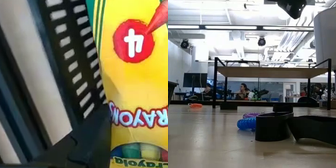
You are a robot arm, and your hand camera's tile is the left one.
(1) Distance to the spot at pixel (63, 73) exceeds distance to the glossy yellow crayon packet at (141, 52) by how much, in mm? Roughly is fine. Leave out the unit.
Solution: 49
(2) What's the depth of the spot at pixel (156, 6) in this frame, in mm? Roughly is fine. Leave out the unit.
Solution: 73
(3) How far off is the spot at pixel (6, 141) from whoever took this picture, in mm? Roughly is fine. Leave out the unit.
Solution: 220
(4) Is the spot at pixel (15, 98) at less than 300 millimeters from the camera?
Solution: Yes.
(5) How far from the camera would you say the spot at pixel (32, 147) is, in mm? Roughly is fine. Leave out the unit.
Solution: 198
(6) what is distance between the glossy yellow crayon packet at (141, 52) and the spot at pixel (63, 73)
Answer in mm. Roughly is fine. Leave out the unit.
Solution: 58
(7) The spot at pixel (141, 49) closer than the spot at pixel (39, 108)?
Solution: Yes.
